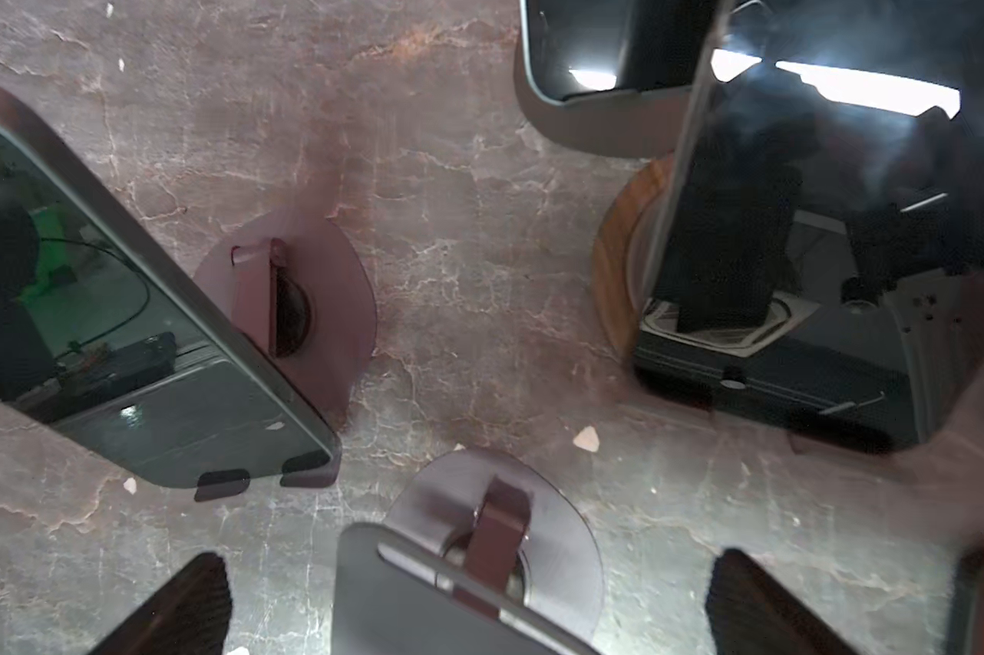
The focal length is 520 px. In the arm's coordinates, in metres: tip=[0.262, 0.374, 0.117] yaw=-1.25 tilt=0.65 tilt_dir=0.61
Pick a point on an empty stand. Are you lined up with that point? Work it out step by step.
Empty stand: at (452, 646)
Where the gripper would land if it went straight down: (455, 585)
Error right in the picture ≈ -0.003 m
Error up in the picture ≈ -0.014 m
Picture right, in the arm's axes = (cos(yaw), sin(yaw)) = (cos(-1.25), sin(-1.25)) = (0.315, -0.949)
Picture up, in the arm's axes = (-sin(yaw), cos(yaw)) = (0.949, 0.315)
Move = error right × picture right + error up × picture up = -0.003 × (0.315, -0.949) + (-0.014) × (0.949, 0.315) = (-0.014, -0.002) m
New position = tip + move = (0.262, 0.374) + (-0.014, -0.002) = (0.248, 0.372) m
Length of the move = √((-0.014)² + (-0.002)²) = 0.014 m
Lined up (within 0.02 m)? 0.014 < 0.02, so yes
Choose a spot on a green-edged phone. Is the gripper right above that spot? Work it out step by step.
Green-edged phone: at (37, 288)
Where the gripper would land if it went straight down: (455, 585)
Error right in the picture ≈ -0.087 m
Error up in the picture ≈ 0.053 m
Picture right, in the arm's axes = (cos(yaw), sin(yaw)) = (cos(-1.25), sin(-1.25)) = (0.315, -0.949)
Picture up, in the arm's axes = (-sin(yaw), cos(yaw)) = (0.949, 0.315)
Move = error right × picture right + error up × picture up = -0.087 × (0.315, -0.949) + 0.053 × (0.949, 0.315) = (0.023, 0.099) m
New position = tip + move = (0.262, 0.374) + (0.023, 0.099) = (0.285, 0.473) m
Length of the move = √(0.023² + 0.099²) = 0.102 m
Lined up (within 0.02 m)? 0.102 ≥ 0.02, so no
